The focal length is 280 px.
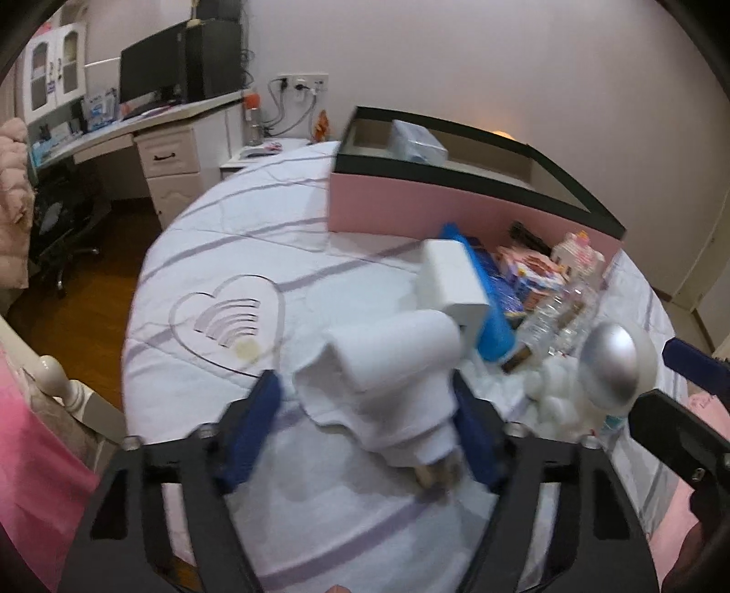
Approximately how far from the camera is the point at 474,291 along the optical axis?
11.7cm

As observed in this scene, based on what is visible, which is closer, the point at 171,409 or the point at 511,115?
the point at 171,409

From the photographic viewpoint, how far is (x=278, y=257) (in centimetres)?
17.2

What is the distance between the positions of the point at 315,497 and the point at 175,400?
7.5 cm

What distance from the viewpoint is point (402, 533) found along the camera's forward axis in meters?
0.077

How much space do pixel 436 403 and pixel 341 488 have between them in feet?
0.160

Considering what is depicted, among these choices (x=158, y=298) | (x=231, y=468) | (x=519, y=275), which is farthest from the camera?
(x=519, y=275)

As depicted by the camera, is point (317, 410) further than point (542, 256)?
No

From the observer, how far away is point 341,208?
190mm

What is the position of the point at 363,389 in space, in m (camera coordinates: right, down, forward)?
(0.002, 0.026, 0.079)

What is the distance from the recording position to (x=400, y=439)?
85 mm

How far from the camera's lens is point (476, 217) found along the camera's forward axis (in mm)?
187

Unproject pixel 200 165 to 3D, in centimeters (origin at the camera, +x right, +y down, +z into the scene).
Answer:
(-58.6, -50.5, 84.4)

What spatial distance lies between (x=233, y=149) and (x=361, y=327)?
4.271ft

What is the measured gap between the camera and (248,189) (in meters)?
0.235

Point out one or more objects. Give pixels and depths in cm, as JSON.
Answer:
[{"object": "bed", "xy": [205, 256], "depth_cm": 16.7}]

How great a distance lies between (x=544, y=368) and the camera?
0.378ft

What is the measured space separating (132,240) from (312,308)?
180.8 cm
